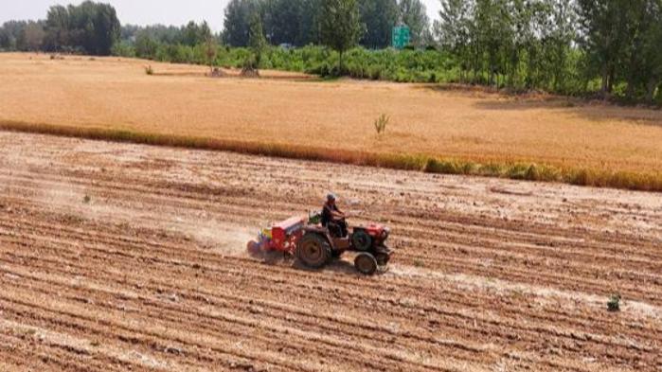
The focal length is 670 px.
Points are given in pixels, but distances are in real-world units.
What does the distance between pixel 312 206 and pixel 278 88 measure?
50596 mm

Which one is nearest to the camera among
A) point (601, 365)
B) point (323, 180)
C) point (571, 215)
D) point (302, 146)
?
point (601, 365)

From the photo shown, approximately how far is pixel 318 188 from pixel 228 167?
5.16 metres

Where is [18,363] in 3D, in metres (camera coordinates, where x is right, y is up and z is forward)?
(-4.66, -2.66, 10.04)

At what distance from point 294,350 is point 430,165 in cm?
1609

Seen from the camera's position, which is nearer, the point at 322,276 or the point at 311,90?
the point at 322,276

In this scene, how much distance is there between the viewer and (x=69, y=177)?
23656mm

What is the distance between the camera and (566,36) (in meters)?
65.4

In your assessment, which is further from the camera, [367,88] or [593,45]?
[367,88]

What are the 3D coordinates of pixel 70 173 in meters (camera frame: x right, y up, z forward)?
(-9.41, 0.44, 24.30)

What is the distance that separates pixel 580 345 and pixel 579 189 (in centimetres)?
1279

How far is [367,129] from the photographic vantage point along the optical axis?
124 feet

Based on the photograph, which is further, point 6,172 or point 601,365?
point 6,172

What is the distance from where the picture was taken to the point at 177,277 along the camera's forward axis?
44.8 feet

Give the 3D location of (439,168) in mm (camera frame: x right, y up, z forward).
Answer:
(4109, 679, 25375)

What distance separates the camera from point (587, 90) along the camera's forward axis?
6544 cm

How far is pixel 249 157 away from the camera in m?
28.2

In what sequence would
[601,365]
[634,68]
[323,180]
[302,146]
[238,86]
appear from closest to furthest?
1. [601,365]
2. [323,180]
3. [302,146]
4. [634,68]
5. [238,86]

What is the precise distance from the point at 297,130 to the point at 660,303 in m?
25.2

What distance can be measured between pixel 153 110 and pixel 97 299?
3456 centimetres

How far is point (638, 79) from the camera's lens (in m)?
58.2

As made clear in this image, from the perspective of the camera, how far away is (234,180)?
2331cm

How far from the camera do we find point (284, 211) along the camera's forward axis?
19.3 metres
